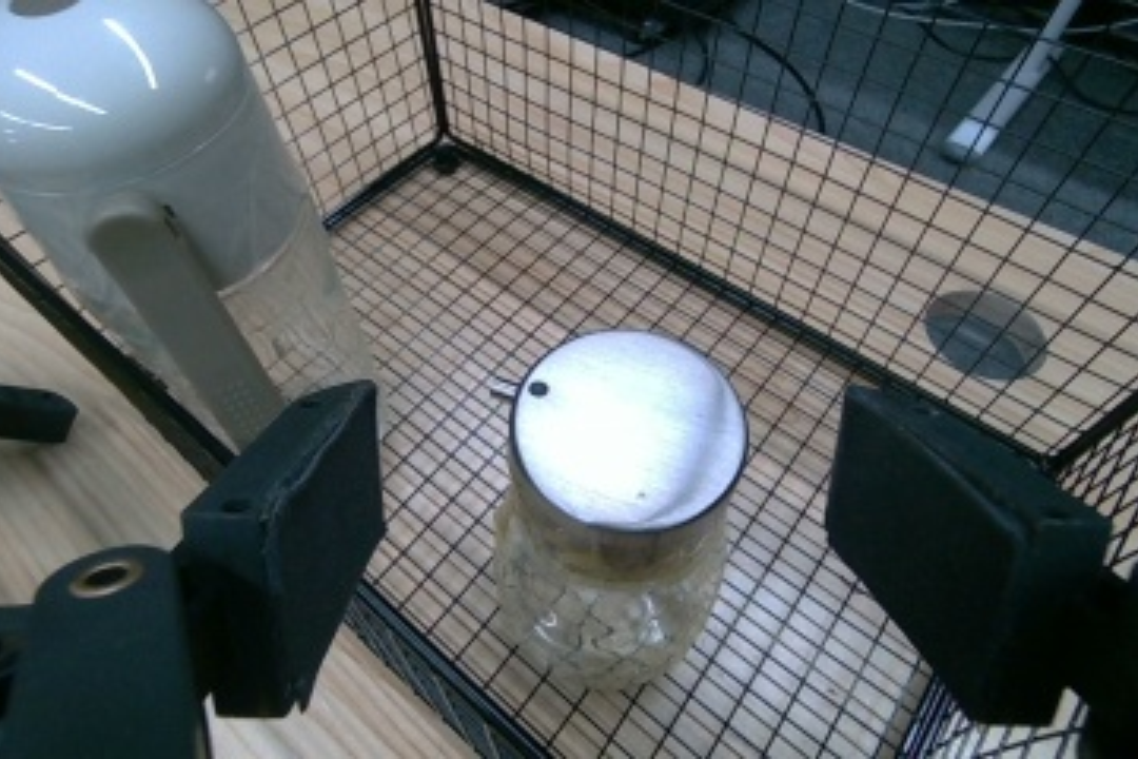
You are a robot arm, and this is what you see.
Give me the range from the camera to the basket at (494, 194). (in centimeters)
35.3 centimeters

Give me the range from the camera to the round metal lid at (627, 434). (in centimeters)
14.3 centimeters

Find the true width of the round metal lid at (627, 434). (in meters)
0.048 meters

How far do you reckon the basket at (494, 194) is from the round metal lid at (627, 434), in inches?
9.4 inches

